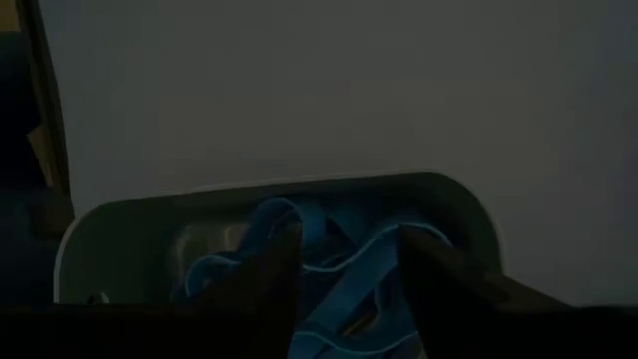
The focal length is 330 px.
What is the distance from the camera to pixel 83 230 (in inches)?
6.13

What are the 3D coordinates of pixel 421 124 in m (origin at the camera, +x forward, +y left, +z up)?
(0.216, -0.068, 0.036)

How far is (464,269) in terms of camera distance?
72mm

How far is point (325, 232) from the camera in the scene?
17.6 centimetres

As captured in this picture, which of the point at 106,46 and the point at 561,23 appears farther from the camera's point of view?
the point at 106,46

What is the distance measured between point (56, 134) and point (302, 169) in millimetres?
188

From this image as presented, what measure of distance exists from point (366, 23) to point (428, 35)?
43 mm

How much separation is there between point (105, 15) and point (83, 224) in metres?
0.179

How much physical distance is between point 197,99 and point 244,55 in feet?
0.151

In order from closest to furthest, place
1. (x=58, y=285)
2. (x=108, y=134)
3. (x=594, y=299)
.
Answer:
(x=58, y=285)
(x=594, y=299)
(x=108, y=134)

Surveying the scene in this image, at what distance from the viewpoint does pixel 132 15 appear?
0.243 meters

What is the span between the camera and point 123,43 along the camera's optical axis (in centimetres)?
24.3

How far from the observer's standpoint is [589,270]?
0.656 feet

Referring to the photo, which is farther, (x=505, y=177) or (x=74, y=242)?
(x=505, y=177)

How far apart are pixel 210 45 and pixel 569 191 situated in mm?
261

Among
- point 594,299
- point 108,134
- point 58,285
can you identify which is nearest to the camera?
point 58,285

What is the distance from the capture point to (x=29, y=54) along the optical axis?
0.820ft

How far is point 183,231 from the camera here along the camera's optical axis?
0.723 feet

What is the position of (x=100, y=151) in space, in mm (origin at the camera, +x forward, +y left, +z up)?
(239, 160, 20)

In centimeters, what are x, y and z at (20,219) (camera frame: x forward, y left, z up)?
(24.0, 22.0, -3.0)

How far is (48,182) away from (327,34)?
0.229 m

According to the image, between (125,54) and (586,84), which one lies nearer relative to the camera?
(586,84)

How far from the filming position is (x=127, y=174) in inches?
9.26
